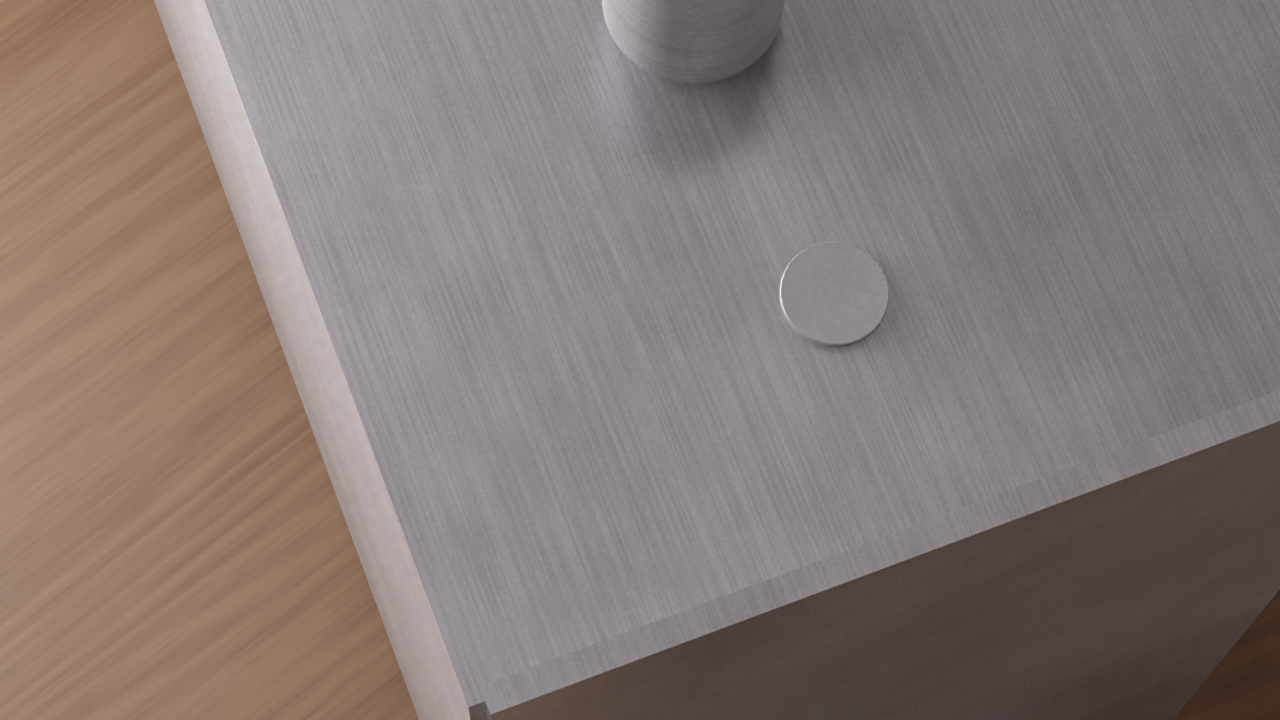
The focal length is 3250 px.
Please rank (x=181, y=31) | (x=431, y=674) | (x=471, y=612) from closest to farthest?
(x=471, y=612)
(x=431, y=674)
(x=181, y=31)

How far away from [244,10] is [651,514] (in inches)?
5.41

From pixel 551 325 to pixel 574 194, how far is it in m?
0.029

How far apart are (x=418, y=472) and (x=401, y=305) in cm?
3.5

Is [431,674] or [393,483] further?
[431,674]

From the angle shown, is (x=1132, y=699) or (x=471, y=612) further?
(x=1132, y=699)

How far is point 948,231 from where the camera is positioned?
66.4cm

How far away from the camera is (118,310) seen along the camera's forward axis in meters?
1.040

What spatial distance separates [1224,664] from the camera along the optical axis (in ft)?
3.308

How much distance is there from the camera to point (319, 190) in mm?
665

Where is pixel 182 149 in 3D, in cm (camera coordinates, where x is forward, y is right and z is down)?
(105.7, -14.9, -6.8)

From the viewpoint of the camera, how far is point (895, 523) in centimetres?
64.5

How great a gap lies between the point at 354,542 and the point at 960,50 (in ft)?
1.262

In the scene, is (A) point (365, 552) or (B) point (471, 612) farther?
(A) point (365, 552)

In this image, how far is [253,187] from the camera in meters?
0.781

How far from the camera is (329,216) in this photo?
663 mm

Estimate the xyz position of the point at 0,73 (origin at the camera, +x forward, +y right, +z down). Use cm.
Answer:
(106.5, -20.9, -9.4)

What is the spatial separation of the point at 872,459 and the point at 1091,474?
0.044m

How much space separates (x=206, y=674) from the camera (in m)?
1.003

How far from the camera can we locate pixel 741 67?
26.48 inches

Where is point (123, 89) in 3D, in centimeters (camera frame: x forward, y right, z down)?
(106.3, -16.9, -8.8)

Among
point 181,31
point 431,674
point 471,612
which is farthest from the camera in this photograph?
point 181,31

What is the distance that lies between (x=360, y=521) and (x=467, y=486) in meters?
0.237
